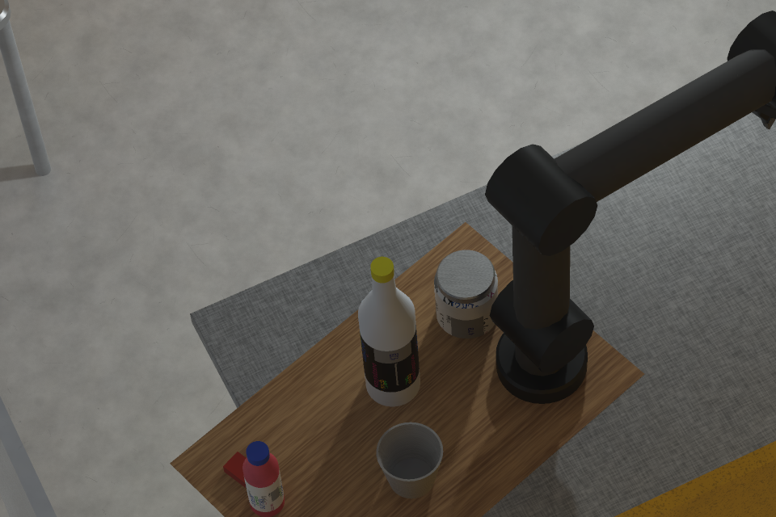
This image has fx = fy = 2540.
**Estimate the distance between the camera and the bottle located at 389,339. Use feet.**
11.0

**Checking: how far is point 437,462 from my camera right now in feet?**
11.2

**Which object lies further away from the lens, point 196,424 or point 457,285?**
point 196,424

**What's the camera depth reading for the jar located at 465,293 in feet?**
11.4

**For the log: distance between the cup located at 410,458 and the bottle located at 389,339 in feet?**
0.6

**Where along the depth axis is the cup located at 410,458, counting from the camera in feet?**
11.4

